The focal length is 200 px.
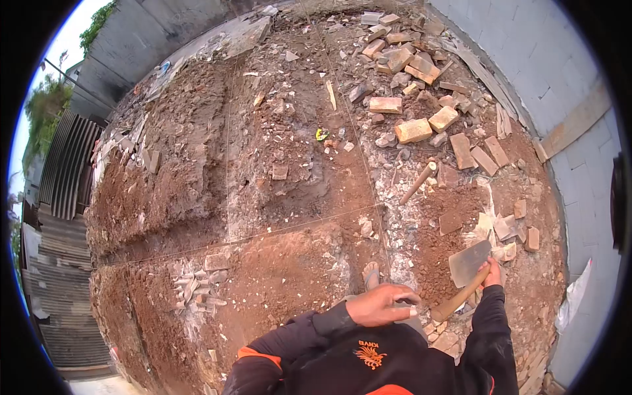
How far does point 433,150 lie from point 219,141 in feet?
6.124

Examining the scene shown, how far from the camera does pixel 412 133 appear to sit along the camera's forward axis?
3.576ft

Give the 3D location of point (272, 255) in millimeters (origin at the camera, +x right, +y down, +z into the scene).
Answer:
(-274, 310, 1141)

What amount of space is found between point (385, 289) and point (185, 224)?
1944mm

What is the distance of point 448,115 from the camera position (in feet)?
3.366

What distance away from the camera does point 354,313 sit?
302 mm

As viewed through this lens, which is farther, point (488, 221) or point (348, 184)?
point (348, 184)

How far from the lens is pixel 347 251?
121.9cm

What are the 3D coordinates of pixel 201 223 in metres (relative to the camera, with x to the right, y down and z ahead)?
(-1.094, 0.192, 1.652)

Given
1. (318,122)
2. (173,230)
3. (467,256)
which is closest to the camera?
(467,256)

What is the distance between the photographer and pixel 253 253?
1.212m

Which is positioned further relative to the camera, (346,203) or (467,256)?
(346,203)

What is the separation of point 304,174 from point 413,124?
762 mm

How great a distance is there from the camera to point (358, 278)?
1.244 meters

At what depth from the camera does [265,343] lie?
308 mm

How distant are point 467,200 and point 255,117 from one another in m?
1.511

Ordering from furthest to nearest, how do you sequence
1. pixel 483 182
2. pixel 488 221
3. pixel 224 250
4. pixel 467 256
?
pixel 224 250, pixel 483 182, pixel 488 221, pixel 467 256

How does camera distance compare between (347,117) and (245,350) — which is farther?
(347,117)

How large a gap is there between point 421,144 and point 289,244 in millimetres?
1039

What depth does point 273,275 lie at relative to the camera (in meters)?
1.084

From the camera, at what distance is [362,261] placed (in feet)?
4.302

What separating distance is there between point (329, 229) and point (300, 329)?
899 mm

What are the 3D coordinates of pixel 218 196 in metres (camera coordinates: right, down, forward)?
(-0.899, -0.061, 1.662)
